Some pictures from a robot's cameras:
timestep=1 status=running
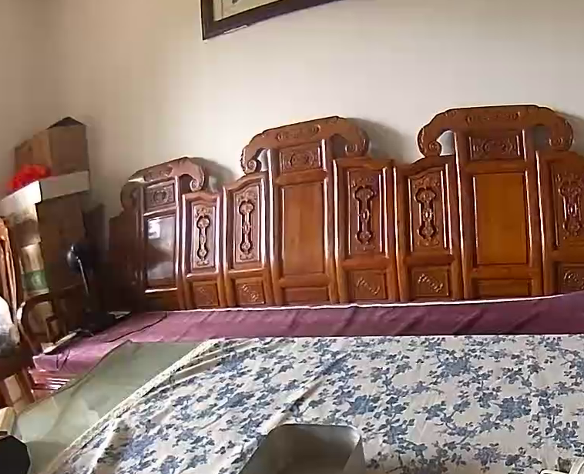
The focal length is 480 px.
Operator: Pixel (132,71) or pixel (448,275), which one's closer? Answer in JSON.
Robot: {"value": "pixel (448,275)"}
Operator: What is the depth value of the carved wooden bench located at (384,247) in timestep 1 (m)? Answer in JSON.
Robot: {"value_m": 1.63}
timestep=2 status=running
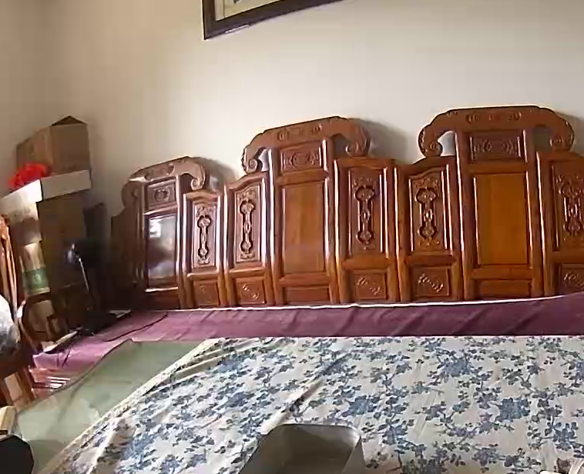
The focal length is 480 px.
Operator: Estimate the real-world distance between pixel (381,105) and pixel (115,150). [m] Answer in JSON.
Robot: {"value_m": 1.34}
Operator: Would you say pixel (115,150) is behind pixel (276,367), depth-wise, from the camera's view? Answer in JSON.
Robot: {"value": true}
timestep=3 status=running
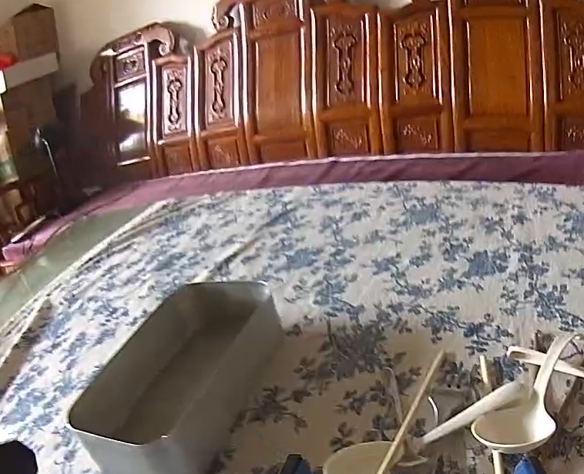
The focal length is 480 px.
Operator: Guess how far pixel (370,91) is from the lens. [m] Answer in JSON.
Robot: {"value_m": 1.44}
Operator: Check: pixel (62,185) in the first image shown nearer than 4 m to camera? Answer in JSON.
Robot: {"value": true}
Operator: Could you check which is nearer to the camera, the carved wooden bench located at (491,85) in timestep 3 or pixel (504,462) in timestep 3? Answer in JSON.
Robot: {"value": "pixel (504,462) in timestep 3"}
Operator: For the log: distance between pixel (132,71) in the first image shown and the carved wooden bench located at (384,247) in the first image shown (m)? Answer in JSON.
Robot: {"value_m": 1.53}
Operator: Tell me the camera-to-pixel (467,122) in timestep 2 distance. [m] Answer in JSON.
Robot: {"value_m": 1.51}
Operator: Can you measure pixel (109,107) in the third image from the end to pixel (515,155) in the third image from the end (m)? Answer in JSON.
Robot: {"value_m": 1.90}
